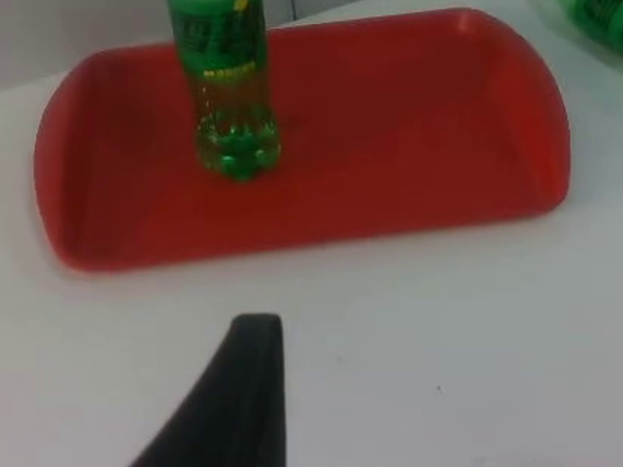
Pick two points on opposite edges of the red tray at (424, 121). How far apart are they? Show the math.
Physical size ≈ 38.1 cm
Edge pixels: (35, 170), (561, 102)
Size in pixels = √((561 - 35)² + (170 - 102)²) = 530 px
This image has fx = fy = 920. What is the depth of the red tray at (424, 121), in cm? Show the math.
Depth = focal length · physical size / size in pixels = 920 · 38.1 / 530 = 66.1 cm
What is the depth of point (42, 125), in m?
0.69
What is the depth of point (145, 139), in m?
0.72
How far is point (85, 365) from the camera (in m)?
0.56
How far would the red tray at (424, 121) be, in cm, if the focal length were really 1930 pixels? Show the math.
Depth = focal length · physical size / size in pixels = 1930 · 38.1 / 530 = 138.7 cm
